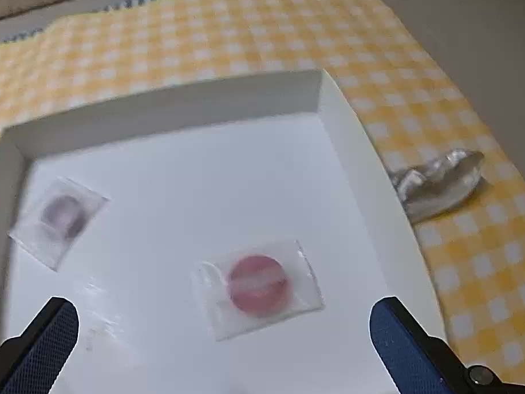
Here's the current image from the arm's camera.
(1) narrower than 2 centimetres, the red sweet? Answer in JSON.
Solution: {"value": false}
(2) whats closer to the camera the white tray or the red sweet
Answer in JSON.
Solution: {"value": "red sweet"}
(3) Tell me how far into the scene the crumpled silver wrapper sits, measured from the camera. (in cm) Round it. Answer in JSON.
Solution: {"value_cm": 25}
